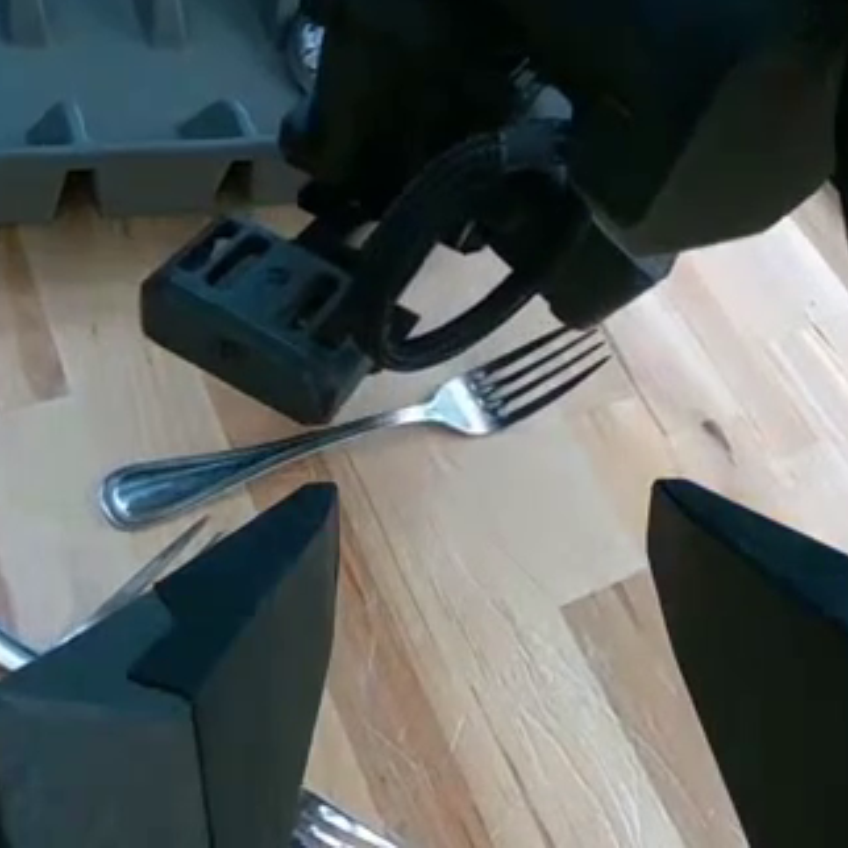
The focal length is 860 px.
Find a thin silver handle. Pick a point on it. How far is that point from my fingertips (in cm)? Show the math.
Where the fingertips would meet: pixel (509, 521), depth ≈ 10.9 cm
Thin silver handle: pixel (151, 491), depth ≈ 27.4 cm
Forward = object depth - fingertip depth = 27.4 - 10.9 = 16.5 cm
Right of the fingertips ≈ -9.9 cm
Down from the fingertips ≈ 1.9 cm
Distance = √(forward² + right² + down²) = √(16.5² + (-9.9)² + 1.9²) = 19.3 cm
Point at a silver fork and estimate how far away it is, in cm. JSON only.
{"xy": [496, 396], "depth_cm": 34.0}
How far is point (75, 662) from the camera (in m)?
0.061
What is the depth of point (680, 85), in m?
0.142
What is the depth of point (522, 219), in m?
0.242
